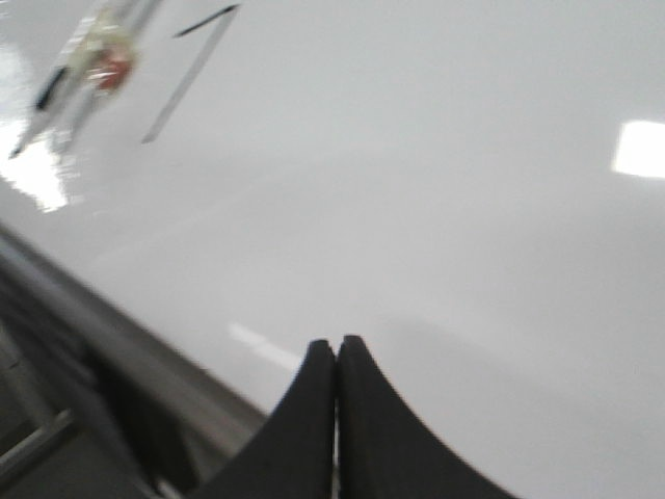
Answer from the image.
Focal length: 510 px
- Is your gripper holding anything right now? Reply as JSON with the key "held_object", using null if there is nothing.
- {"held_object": null}
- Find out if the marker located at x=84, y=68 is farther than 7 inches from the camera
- Yep
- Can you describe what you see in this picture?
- Black gripper fingertips point over a glossy white tabletop, with a few blurry, thin, stick-like items near the far left corner.
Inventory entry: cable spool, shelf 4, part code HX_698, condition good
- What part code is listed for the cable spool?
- The part code listed for the cable spool is HX_698.
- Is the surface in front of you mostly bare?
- Yes, most of the surface is bare.
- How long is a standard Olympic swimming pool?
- 50 metres
